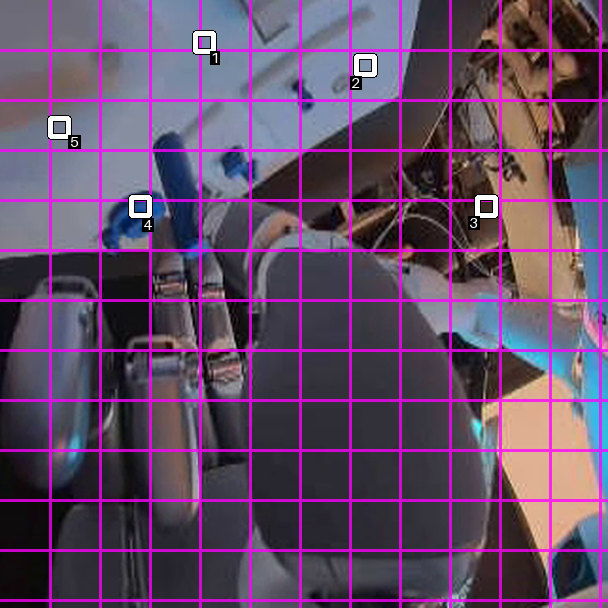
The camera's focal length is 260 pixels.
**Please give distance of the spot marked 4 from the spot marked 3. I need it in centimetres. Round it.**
Approximately 165cm.

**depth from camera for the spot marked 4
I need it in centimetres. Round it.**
Approximately 21cm.

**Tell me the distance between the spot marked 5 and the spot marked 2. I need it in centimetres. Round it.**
Approximately 25cm.

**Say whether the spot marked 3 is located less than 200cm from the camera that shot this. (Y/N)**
Y.

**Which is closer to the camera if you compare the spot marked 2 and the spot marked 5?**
The spot marked 5.

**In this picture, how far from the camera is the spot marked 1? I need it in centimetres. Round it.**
Approximately 11cm.

